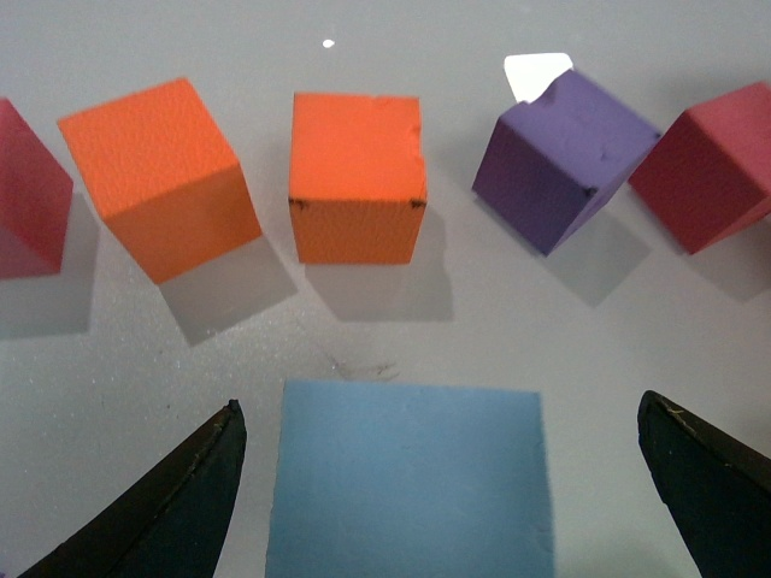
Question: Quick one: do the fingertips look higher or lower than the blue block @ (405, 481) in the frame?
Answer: Higher.

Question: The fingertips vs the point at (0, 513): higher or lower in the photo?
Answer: Higher.

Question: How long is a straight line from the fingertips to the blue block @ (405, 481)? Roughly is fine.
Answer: 2cm.

